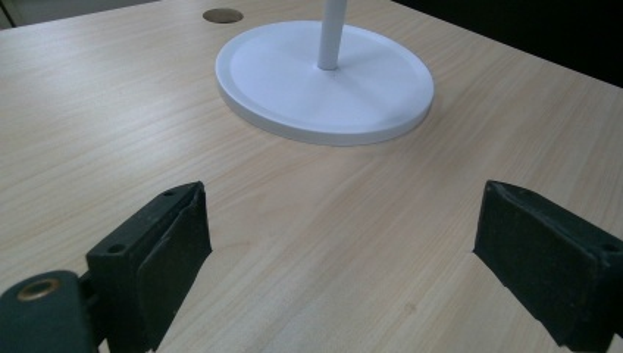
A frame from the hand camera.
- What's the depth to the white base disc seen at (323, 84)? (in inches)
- 11.1in
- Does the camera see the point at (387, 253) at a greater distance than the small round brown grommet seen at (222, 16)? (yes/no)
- no
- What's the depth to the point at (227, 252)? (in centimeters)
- 17.4cm
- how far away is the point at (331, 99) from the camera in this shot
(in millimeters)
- 268mm
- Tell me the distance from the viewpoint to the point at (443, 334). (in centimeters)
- 15.5cm
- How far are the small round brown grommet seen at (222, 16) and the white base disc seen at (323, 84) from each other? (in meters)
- 0.193m
